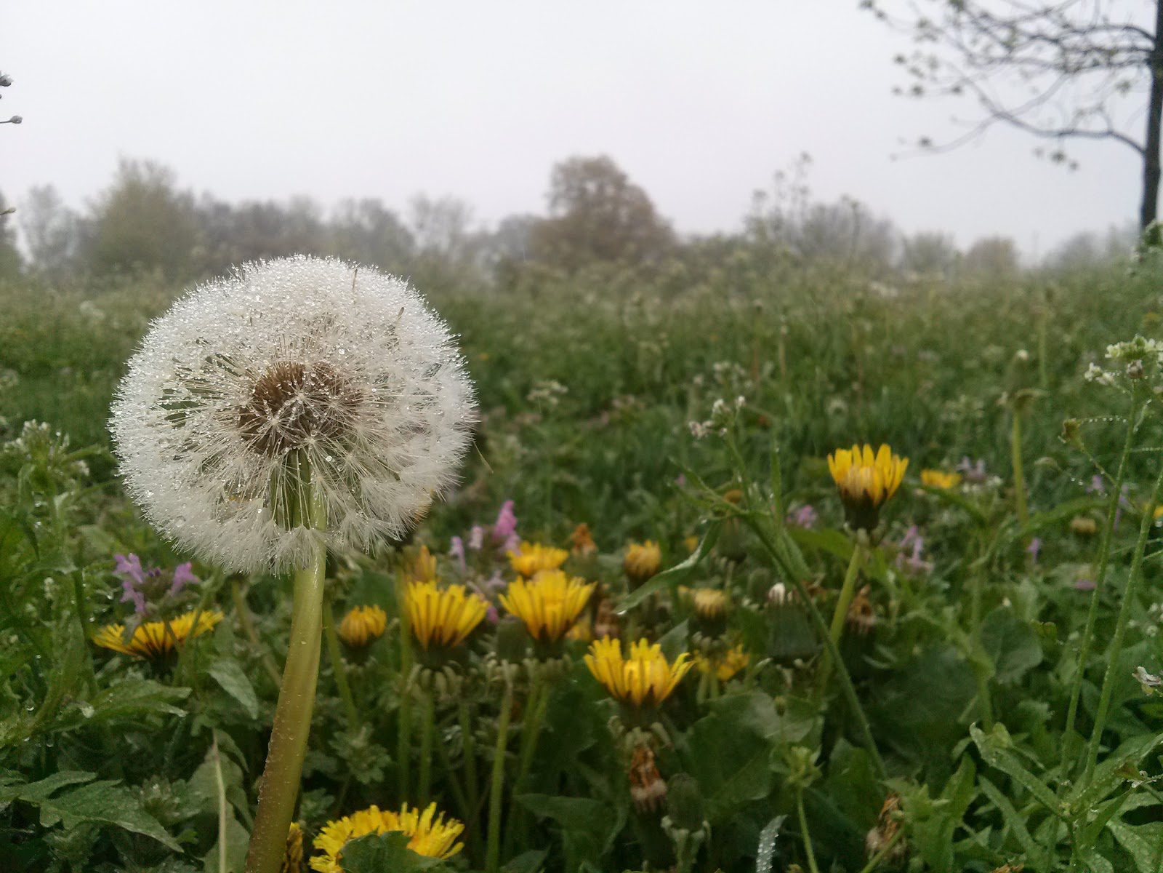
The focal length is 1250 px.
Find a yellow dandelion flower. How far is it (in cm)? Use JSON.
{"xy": [156, 634], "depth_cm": 38.7}
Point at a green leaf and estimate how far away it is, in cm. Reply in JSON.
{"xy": [671, 572], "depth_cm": 32.3}
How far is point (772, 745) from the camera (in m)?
0.363
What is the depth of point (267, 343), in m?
0.312
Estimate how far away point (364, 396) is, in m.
0.315
